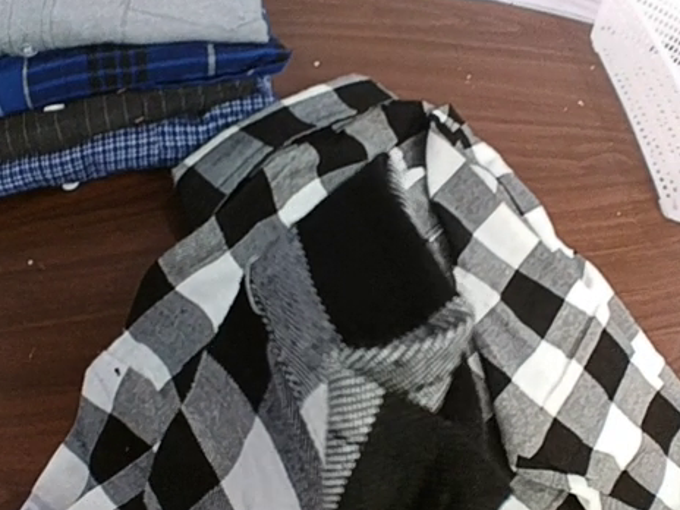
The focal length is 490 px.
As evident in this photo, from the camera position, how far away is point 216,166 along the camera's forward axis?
0.273m

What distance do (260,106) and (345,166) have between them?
6.9 centimetres

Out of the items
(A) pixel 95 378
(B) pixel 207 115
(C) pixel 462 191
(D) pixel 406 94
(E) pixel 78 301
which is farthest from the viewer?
(D) pixel 406 94

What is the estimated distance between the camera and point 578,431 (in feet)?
0.901

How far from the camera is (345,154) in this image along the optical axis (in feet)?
1.046

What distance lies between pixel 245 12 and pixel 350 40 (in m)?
0.186

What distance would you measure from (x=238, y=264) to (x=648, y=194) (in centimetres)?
40.1

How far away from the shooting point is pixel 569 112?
1.474 feet

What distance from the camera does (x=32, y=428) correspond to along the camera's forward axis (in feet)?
0.742

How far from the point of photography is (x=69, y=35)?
21.8 cm

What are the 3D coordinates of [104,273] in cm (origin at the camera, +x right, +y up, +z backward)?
(-14.2, -0.9, -27.6)

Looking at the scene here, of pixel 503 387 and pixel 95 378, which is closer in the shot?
pixel 95 378

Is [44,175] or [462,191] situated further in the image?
[462,191]

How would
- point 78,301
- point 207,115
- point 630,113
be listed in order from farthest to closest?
point 630,113 > point 207,115 > point 78,301

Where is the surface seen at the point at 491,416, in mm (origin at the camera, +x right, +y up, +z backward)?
(94, -99, -283)

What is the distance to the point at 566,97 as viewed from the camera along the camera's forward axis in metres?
0.460

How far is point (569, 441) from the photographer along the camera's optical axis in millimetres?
270

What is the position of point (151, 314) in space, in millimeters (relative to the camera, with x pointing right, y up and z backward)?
(-102, -31, -252)

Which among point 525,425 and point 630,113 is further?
point 630,113

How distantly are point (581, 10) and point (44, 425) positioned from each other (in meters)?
0.755

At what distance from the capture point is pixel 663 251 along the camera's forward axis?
398mm

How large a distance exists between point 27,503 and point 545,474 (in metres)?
0.299

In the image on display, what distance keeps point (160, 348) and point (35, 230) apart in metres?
0.127
